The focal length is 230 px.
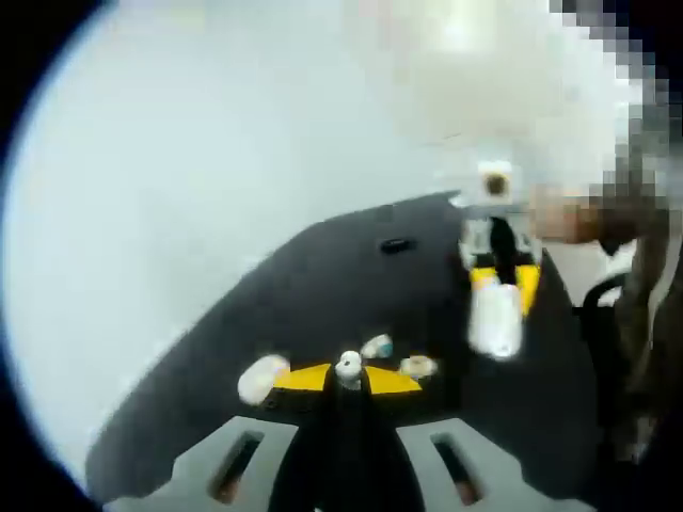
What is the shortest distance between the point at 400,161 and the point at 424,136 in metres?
0.119

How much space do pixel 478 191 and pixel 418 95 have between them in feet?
1.809

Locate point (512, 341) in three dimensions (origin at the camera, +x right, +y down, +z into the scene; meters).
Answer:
(0.119, 0.057, 0.125)

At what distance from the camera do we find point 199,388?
9.11 inches

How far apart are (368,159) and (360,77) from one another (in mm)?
297

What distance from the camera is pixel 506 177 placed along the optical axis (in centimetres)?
17.9

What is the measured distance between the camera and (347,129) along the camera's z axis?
0.664m

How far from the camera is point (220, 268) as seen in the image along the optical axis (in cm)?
55.0

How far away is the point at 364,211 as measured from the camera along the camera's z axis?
745mm

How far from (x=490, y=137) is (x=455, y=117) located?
0.415ft

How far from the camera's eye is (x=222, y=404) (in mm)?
196

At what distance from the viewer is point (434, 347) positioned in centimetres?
18.2

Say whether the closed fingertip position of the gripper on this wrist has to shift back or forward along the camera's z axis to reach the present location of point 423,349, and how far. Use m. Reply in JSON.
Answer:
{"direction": "forward", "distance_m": 0.061}

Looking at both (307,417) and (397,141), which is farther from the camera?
(397,141)

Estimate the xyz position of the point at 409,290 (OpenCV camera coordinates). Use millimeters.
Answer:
(75, 34, 272)

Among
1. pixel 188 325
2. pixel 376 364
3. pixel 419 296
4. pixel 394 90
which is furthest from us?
pixel 394 90

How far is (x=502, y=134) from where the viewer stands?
49.8 centimetres

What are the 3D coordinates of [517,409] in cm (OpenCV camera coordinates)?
(11.4, 9.8, 9.6)

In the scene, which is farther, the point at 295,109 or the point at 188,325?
the point at 295,109

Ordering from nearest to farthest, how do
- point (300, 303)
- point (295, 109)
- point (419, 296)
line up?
point (419, 296) → point (300, 303) → point (295, 109)

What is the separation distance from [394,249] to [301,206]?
553 mm

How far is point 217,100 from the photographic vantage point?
0.505 meters

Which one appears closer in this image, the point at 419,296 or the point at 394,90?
the point at 419,296

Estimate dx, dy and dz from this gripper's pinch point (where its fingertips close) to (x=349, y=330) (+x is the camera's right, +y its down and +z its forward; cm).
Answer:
(0.4, 2.6, 12.6)

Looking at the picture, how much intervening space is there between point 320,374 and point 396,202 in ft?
2.258

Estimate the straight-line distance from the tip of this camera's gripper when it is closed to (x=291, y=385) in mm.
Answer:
47

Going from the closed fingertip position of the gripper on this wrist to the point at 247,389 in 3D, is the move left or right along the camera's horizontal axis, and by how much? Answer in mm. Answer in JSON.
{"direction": "left", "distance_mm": 99}
